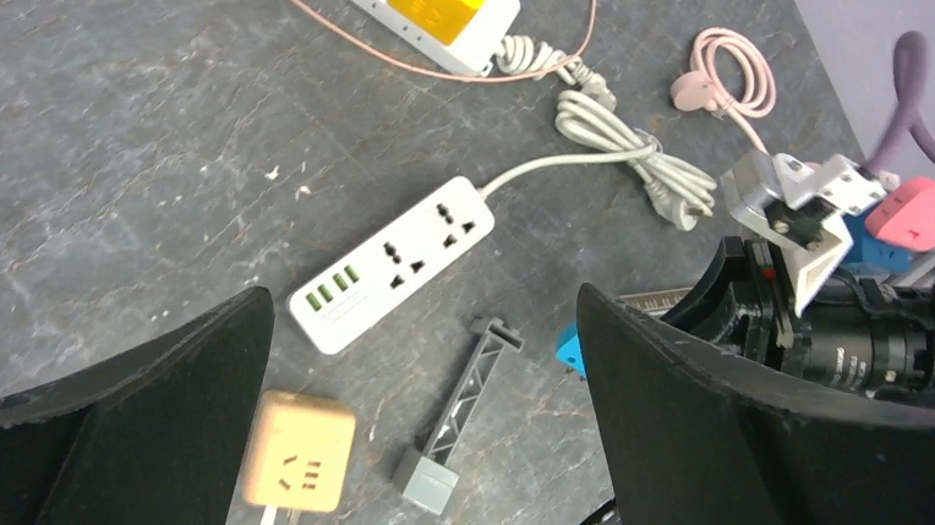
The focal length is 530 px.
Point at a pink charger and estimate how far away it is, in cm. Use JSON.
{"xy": [902, 222], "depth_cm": 42.3}
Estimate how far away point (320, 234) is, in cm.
38.6
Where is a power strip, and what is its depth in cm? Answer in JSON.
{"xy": [343, 301], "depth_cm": 35.4}
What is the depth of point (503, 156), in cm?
44.2
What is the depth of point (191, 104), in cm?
36.9
